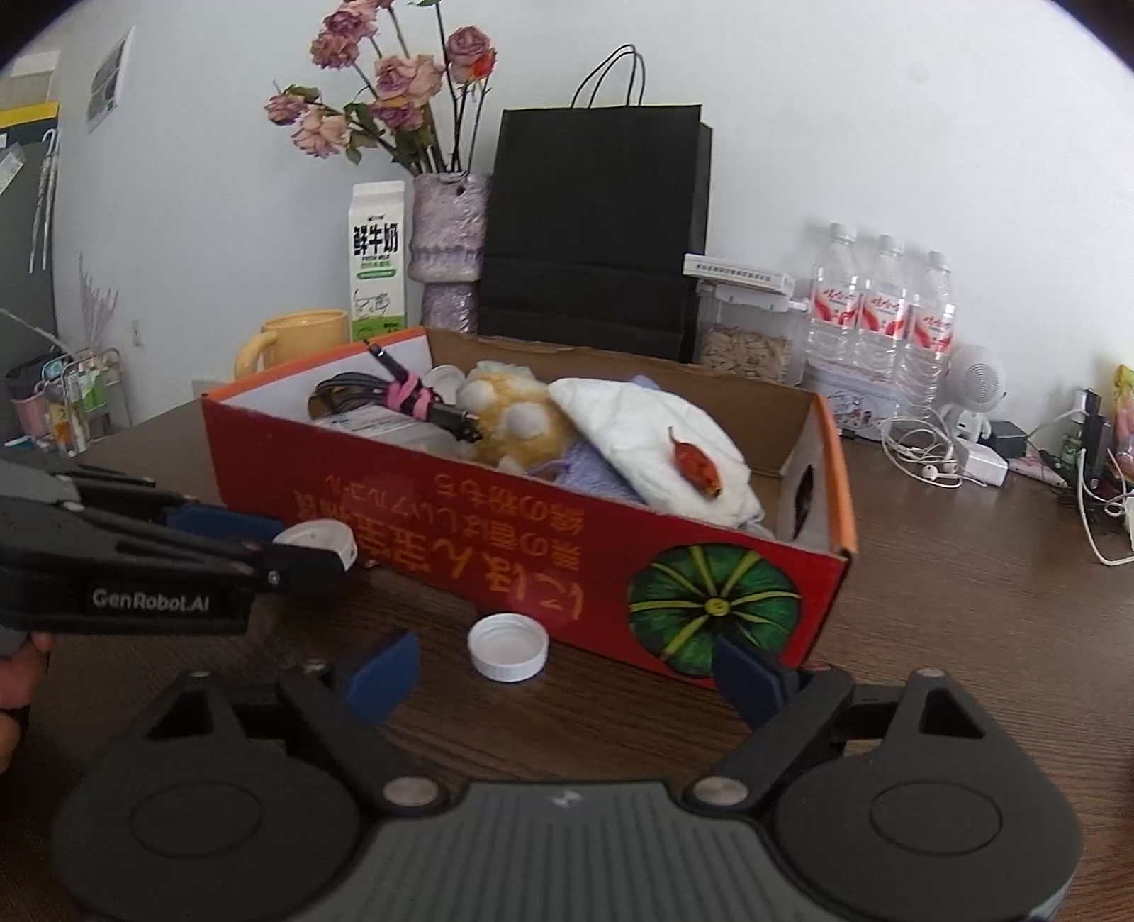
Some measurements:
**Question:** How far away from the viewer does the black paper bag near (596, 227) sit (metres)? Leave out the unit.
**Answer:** 0.526

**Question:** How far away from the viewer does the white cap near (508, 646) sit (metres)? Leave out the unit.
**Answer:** 0.193

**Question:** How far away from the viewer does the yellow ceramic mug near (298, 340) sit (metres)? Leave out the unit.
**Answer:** 0.437

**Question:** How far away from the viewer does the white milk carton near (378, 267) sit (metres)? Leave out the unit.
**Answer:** 0.586

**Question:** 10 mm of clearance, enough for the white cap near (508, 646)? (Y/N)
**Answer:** N

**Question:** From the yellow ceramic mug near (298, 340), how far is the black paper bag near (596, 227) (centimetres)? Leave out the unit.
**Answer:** 33.8

